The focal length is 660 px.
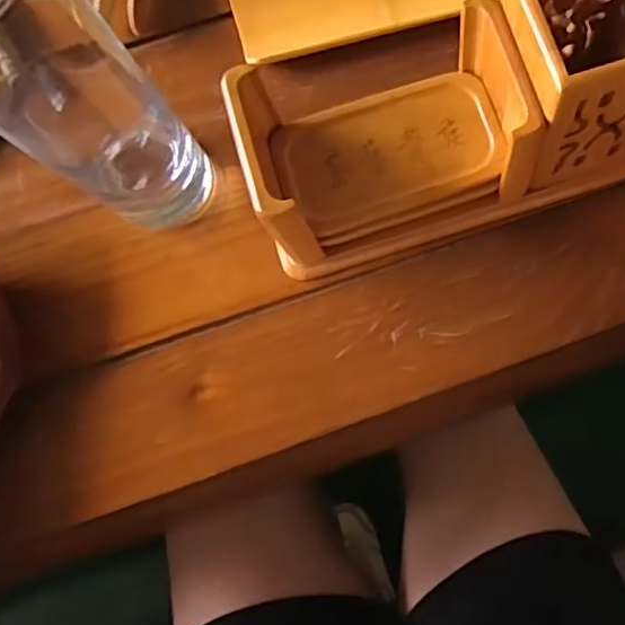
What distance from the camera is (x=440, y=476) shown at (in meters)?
0.57

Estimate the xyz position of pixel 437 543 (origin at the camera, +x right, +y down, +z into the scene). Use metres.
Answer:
(0.110, 0.190, 0.554)

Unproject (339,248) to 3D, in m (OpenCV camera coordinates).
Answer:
(0.017, -0.033, 0.327)

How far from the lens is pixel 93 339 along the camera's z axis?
0.35m

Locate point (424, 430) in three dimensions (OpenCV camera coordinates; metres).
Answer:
(0.102, 0.098, 0.561)

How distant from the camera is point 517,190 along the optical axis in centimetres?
30.9

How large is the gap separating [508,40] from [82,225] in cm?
23.3

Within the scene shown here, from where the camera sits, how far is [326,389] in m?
0.32

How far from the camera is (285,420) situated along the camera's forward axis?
0.33 m

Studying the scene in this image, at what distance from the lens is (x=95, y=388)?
13.67 inches

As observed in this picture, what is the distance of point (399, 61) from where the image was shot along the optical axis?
14.05 inches

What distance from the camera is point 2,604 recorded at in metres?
1.20

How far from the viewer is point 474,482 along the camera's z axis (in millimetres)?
559

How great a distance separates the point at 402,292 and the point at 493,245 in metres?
0.05

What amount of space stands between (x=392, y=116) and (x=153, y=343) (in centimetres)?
16.2

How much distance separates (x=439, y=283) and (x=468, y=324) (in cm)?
2.5

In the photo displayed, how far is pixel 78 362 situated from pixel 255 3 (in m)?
0.21

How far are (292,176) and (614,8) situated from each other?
0.17 meters
